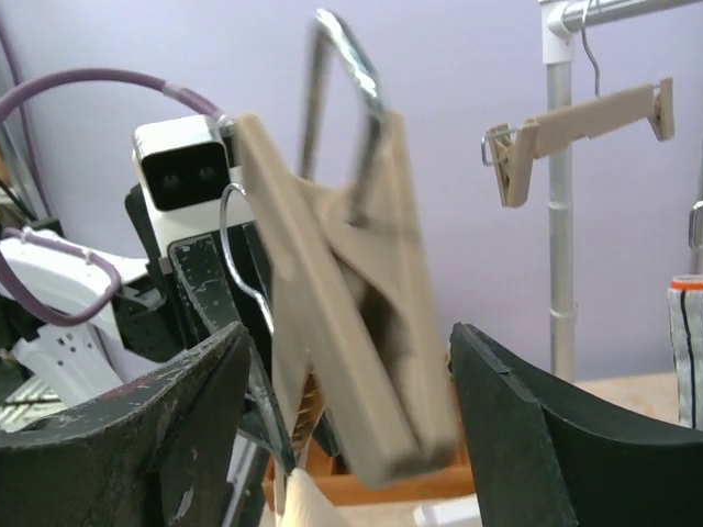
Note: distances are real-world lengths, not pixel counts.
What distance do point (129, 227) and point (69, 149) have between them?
0.469 ft

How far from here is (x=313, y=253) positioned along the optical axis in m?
0.070

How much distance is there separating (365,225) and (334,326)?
1.6 cm

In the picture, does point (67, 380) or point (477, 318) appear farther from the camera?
point (477, 318)

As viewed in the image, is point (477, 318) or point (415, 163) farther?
point (477, 318)

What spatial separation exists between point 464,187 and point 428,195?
0.054 m

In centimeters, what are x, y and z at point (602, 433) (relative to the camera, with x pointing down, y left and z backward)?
(2.4, -3.5, -6.4)

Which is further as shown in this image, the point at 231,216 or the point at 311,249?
the point at 231,216

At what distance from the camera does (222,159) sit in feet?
0.826

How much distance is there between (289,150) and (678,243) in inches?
24.22

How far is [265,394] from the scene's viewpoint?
206mm

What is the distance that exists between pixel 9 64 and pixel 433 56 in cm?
61.7

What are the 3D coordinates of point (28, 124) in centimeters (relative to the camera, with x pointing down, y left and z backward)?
(-21.0, 48.9, -72.7)

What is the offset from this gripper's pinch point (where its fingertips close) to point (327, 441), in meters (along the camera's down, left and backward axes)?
(0.053, 0.010, -0.049)

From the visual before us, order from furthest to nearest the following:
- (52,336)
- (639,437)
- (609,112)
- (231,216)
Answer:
(52,336), (609,112), (231,216), (639,437)

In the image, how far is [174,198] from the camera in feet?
0.841

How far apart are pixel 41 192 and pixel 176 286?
2.133ft

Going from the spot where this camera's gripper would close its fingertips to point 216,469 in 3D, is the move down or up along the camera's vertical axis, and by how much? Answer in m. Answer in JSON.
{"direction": "down", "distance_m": 0.027}

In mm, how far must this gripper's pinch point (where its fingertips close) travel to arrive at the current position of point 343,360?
88

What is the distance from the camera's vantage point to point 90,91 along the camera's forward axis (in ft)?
2.300

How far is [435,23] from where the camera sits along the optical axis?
0.629 meters

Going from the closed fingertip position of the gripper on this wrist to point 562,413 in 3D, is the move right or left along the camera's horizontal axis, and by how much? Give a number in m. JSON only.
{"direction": "right", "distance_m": 0.034}

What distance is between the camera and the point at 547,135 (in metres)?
0.342

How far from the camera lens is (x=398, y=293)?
0.066 m

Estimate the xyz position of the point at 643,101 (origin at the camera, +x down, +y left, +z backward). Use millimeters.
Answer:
(-131, -236, -375)

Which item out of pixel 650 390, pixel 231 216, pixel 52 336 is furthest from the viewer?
pixel 650 390

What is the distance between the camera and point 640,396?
2.318 feet
